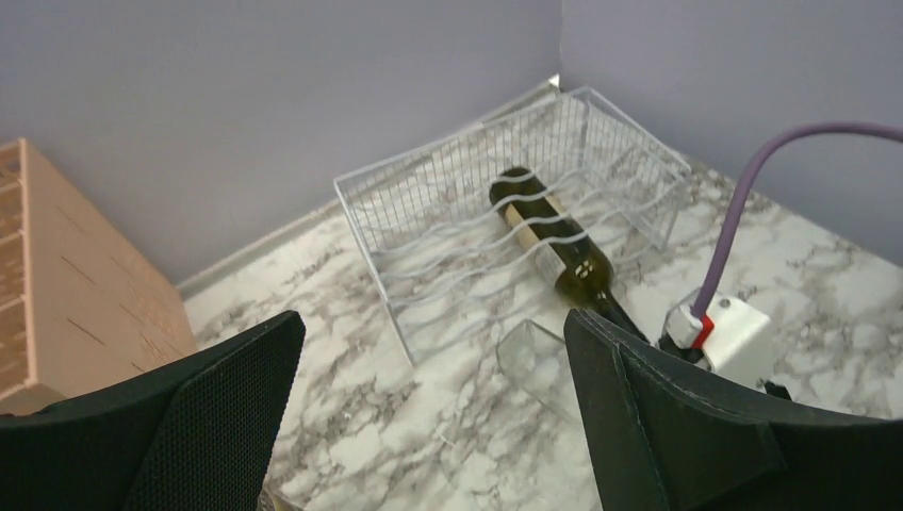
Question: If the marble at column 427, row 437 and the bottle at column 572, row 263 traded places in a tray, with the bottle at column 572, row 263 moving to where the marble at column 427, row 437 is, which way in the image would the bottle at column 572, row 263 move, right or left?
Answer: left

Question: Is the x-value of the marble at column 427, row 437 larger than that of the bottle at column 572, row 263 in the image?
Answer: no

